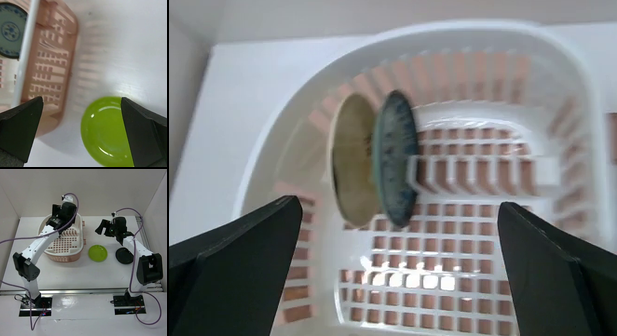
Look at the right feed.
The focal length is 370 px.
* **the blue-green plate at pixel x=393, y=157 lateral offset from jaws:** left 1.5 centimeters
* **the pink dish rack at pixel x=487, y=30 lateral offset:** right 7.5 centimeters
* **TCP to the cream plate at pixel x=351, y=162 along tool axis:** 16.4 centimeters
